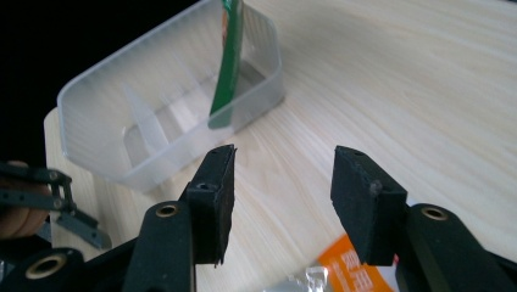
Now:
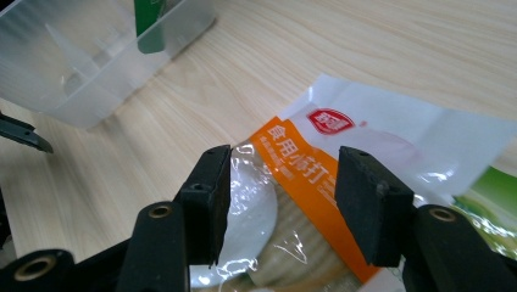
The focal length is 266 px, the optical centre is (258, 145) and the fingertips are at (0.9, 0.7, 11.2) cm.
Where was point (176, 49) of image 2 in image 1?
[241, 123]
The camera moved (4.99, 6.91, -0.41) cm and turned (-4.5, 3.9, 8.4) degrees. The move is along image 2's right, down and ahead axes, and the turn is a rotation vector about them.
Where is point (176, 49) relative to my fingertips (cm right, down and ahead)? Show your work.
In image 1: (241, 123)
Lens distortion: small
Without the rotation = (241, 123) rotated by (4.5, -3.9, -8.4) degrees = (218, 106)
Parallax in y = 106 - 49 = 57 px
Pixels from centre = 106 - 145 = -39 px
Depth = (focal length × move down - pixels from centre × move ahead) / parallax = (266 × 6.91 - (-39) × (-0.41)) / 57 = (1838.06 - 15.99) / 57 = 1822.07 / 57 = 32.0 cm
Right of the camera ≈ -9.9 cm
Down from the camera ≈ -11.7 cm
Offset = (right, down, depth) - fingertips = (-9.9, -11.7, 32.0) - (0.9, 0.7, 11.2) = (-10.8, -12.4, 20.8) cm
Would closing now pinch that exact spot? no
